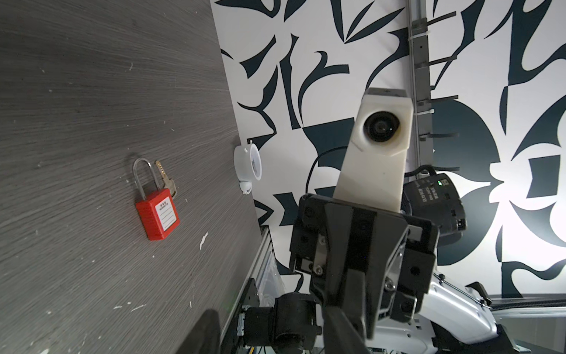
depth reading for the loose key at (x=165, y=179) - 320 mm
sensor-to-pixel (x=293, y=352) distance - 397 mm
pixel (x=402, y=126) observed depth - 158 mm
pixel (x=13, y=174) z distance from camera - 162 mm
